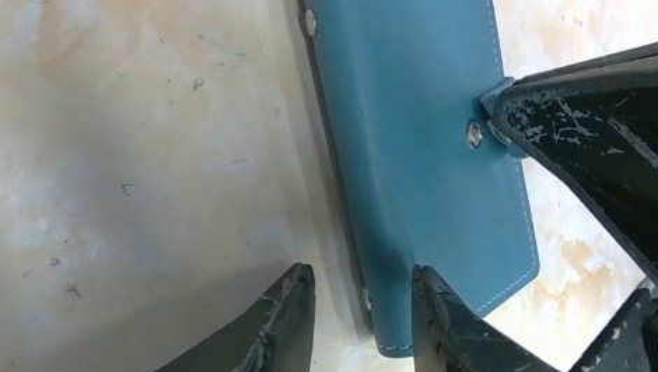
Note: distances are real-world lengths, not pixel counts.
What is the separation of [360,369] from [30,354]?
3.42 inches

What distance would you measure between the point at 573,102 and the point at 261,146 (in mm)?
76

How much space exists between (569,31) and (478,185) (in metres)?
0.127

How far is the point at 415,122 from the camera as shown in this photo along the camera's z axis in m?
0.161

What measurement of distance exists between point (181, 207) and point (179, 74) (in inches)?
1.13

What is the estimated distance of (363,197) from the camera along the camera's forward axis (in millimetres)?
155

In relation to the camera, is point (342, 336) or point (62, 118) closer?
point (62, 118)

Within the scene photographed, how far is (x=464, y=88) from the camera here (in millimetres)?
176

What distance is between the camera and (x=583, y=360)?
25.9 centimetres

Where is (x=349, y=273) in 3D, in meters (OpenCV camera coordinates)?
(0.006, 0.024, 0.165)

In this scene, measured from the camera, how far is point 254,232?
5.68 inches

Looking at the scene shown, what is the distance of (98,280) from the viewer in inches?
4.67

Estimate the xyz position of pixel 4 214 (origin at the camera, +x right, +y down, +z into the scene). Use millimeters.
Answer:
(-57, 5, 108)

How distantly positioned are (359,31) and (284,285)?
2.59 inches

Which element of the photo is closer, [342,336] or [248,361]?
[248,361]

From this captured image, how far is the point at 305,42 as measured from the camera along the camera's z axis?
159mm

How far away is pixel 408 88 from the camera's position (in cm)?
16.0

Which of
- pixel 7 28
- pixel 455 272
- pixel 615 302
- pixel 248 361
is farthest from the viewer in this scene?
pixel 615 302

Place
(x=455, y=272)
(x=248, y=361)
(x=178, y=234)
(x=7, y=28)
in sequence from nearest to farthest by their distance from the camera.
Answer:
(x=248, y=361) → (x=7, y=28) → (x=178, y=234) → (x=455, y=272)

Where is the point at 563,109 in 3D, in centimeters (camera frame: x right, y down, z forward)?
(5.8, -1.9, 14.7)

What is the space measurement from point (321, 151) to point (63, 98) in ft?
0.215

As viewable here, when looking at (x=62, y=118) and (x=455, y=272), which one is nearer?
(x=62, y=118)

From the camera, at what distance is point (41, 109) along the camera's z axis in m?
0.113
